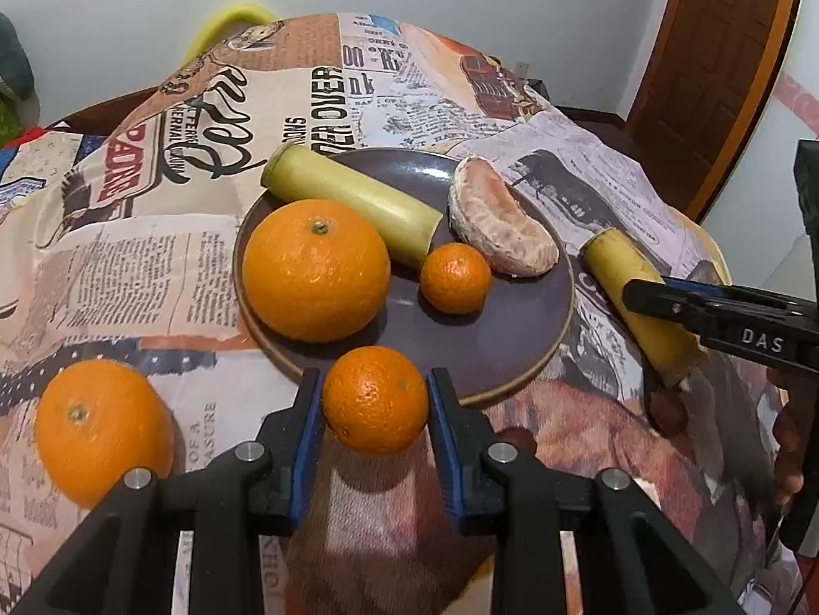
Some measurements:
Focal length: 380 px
far object the large orange seen at (317, 265) vs the newspaper-print cloth seen at (110, 262):
the newspaper-print cloth
the large orange seen at (317, 265) span across:
6.4 cm
the dark purple plate seen at (496, 349) depth:
18.1 cm
